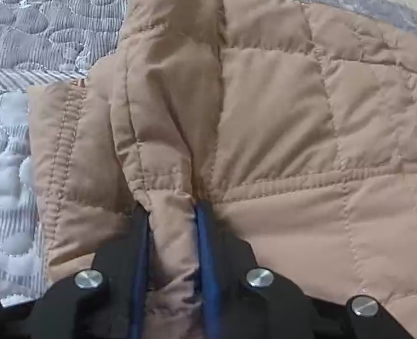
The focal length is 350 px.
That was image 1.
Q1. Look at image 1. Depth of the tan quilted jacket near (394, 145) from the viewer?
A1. Roughly 5.9 inches from the viewpoint.

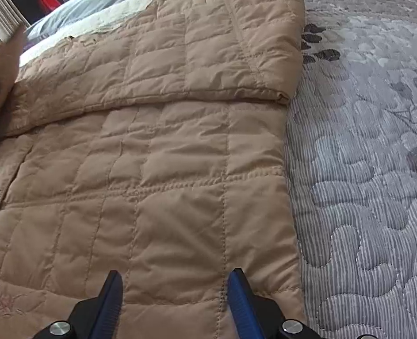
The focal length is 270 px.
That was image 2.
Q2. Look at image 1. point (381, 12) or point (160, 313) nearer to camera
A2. Point (160, 313) is the nearer one.

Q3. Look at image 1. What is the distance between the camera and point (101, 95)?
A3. Roughly 5.2 inches.

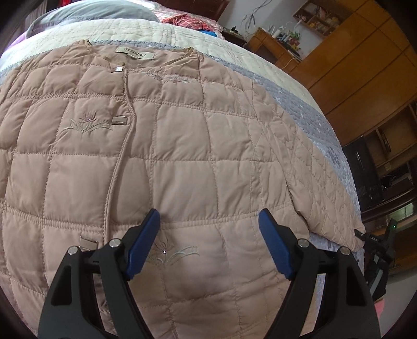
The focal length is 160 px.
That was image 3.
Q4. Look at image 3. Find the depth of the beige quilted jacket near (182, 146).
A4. Estimated at 5.8 inches.

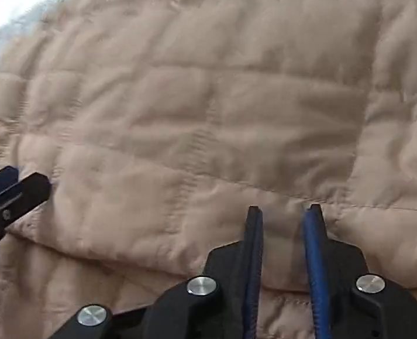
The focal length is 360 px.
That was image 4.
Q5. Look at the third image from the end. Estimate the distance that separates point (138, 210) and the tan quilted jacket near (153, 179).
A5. Somewhere around 0.8 inches.

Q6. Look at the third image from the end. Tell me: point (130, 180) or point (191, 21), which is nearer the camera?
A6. The closer one is point (130, 180).

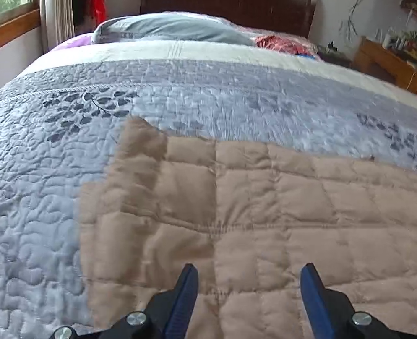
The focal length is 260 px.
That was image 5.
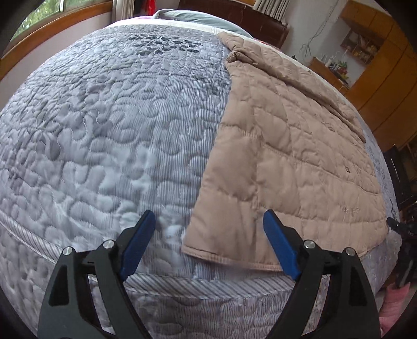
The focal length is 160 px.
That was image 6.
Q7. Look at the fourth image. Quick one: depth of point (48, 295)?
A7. Looks like 8.2 inches.

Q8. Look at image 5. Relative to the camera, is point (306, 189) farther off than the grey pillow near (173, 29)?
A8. No.

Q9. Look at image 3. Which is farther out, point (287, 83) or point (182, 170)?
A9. The farther one is point (287, 83).

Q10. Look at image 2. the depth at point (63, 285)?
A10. Roughly 5.2 inches.

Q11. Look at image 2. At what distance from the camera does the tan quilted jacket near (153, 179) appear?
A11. It's roughly 6.2 inches from the lens.

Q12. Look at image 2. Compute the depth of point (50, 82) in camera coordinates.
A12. Depth: 10.9 inches.

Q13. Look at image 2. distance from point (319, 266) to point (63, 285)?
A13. That's roughly 5.7 inches.

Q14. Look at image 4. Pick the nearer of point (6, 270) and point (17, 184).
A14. Point (17, 184) is in front.

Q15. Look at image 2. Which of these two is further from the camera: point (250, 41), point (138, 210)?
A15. Point (250, 41) lies farther out.

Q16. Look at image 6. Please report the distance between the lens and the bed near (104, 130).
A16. Estimated at 5.8 inches.

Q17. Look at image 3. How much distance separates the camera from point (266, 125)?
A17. About 8.4 inches from the camera.

